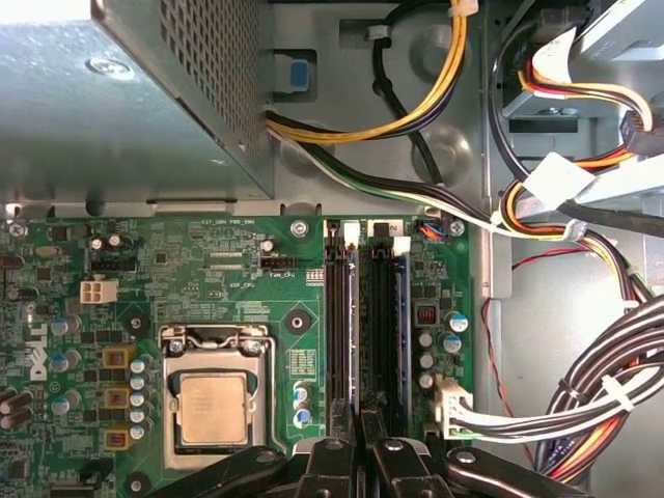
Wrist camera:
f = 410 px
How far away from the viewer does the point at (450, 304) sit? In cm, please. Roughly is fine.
19 centimeters
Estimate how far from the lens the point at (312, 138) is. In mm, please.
170 millimeters
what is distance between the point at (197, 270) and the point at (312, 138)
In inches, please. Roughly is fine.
3 inches
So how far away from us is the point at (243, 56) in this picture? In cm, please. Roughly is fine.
14 centimeters
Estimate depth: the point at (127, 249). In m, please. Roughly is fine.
0.19 meters
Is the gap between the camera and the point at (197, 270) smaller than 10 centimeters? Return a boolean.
False
